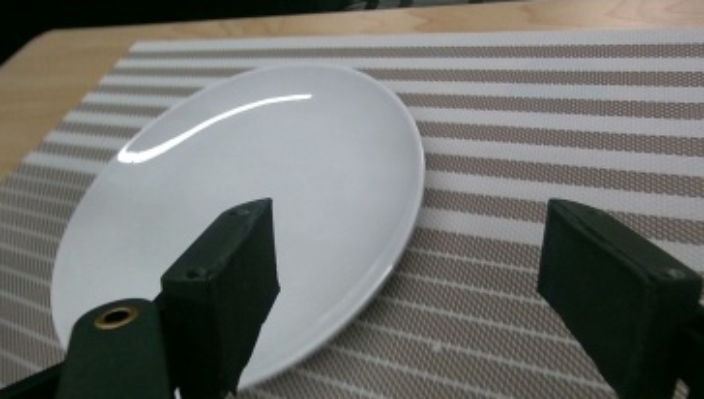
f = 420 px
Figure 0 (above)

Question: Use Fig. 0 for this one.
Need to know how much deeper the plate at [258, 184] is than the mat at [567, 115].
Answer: 3.3 cm

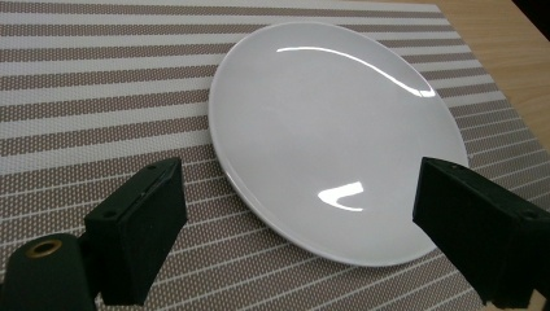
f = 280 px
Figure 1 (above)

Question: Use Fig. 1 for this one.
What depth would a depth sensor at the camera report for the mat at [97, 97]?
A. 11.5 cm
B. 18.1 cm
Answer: B. 18.1 cm

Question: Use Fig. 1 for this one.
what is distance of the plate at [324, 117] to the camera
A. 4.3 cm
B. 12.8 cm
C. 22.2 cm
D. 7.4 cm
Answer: C. 22.2 cm

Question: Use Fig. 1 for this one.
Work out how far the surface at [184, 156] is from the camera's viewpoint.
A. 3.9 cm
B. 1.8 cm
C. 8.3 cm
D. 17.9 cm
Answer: D. 17.9 cm

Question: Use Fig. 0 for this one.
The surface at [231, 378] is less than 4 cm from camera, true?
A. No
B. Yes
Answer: A. No

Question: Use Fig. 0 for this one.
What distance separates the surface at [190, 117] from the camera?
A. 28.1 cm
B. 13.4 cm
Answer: A. 28.1 cm

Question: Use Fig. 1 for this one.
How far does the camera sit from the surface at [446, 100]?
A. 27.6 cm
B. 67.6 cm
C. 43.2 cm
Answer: A. 27.6 cm

